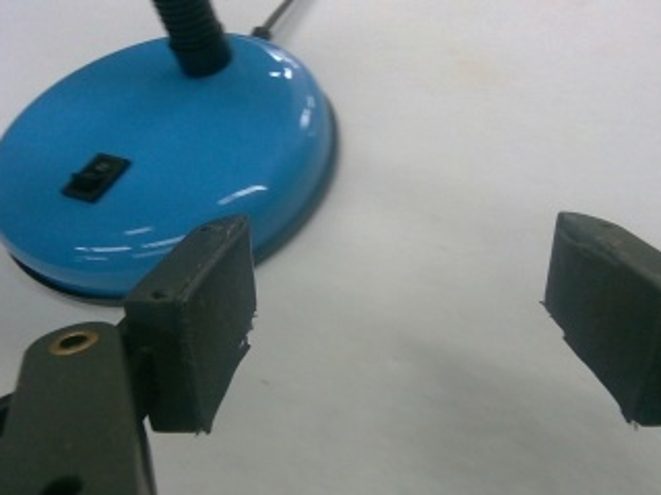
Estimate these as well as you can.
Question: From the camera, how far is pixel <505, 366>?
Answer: About 13.1 cm

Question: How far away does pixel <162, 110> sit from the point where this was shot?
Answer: About 18.7 cm

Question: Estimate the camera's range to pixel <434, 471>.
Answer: About 11.8 cm

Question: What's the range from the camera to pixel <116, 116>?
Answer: About 18.8 cm

